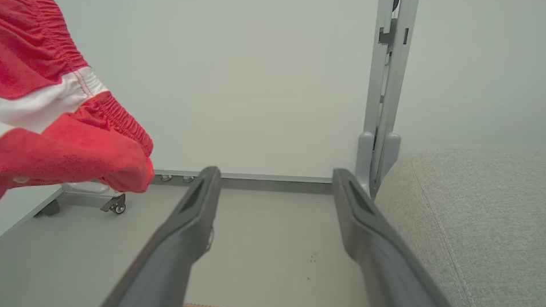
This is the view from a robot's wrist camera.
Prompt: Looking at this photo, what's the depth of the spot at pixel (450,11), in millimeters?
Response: That's 609 millimeters.

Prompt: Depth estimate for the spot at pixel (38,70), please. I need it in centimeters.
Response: I'd estimate 16.6 centimeters.

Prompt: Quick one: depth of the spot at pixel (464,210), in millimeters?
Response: Its depth is about 349 millimeters.

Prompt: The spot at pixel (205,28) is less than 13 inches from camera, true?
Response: No

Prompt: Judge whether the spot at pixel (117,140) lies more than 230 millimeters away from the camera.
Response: No

